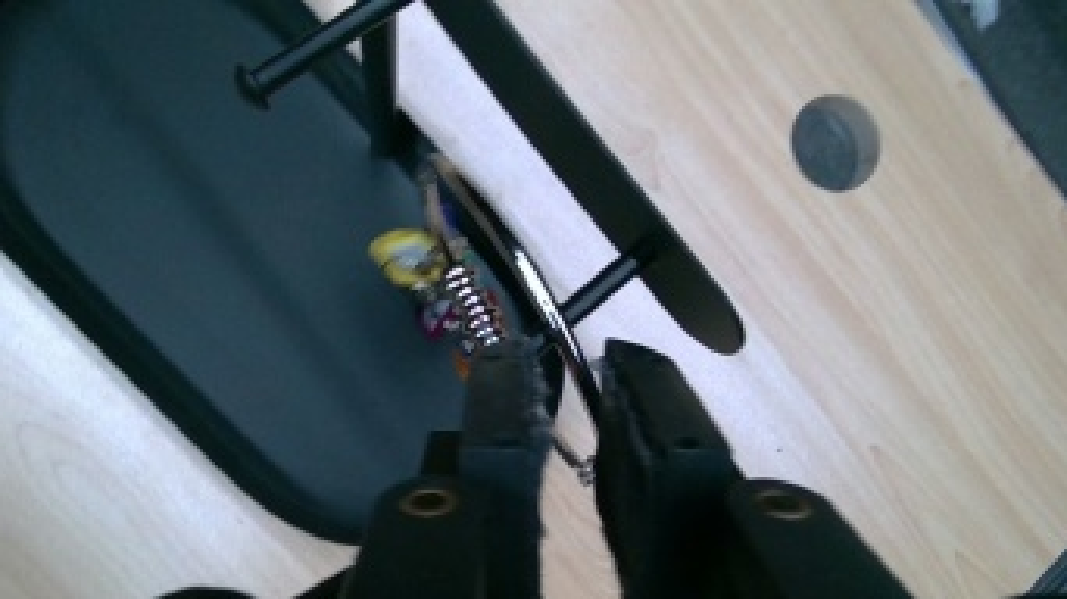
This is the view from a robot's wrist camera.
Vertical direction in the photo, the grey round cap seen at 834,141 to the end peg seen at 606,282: down.
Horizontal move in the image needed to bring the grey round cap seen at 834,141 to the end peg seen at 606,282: left.
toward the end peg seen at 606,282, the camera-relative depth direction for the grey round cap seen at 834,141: closer
